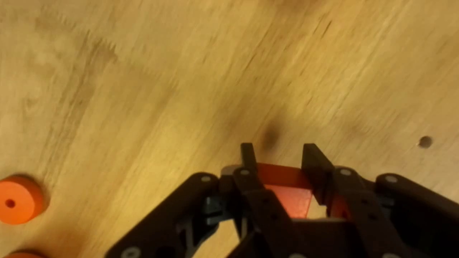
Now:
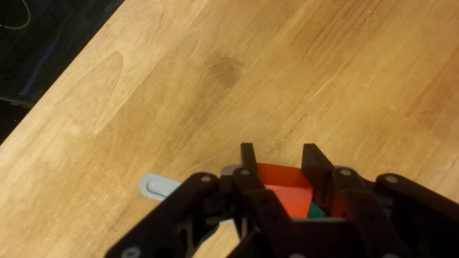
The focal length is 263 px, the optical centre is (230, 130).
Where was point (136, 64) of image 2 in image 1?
out of view
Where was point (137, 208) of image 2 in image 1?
out of view
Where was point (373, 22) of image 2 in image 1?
out of view
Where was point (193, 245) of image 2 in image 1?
on the gripper
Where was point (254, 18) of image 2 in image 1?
out of view
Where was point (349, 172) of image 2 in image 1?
on the gripper
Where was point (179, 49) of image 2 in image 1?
out of view
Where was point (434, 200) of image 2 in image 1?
on the gripper
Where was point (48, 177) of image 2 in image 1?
out of view
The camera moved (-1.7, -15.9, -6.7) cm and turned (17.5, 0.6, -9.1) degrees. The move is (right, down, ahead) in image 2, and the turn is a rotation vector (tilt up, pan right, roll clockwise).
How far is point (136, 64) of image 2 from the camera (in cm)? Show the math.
Match in image 1: out of view, so can't triangulate
Depth ≈ 27.2 cm
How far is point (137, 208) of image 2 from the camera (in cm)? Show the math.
Match in image 1: out of view, so can't triangulate
Depth ≈ 26.2 cm
